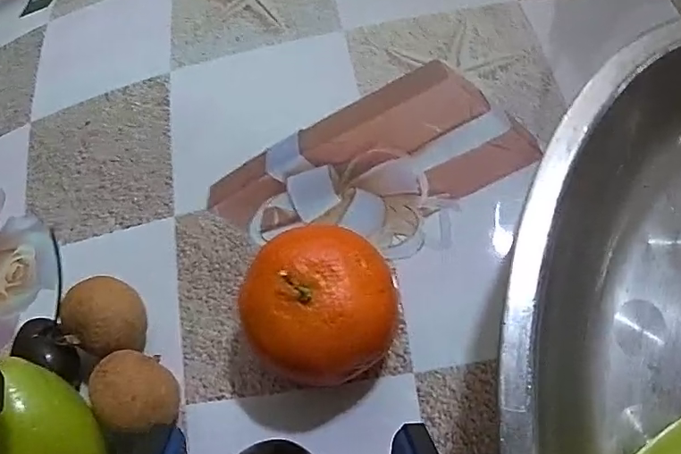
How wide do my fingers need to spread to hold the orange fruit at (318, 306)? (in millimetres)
38 mm

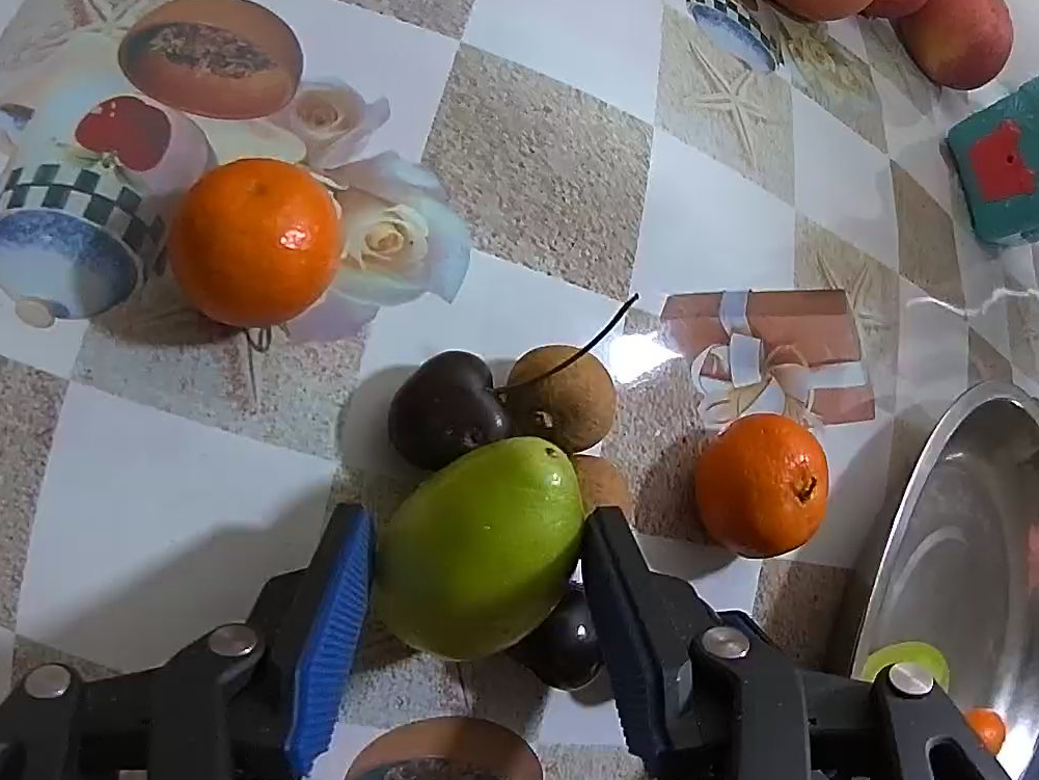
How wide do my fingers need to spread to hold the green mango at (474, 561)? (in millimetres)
34 mm

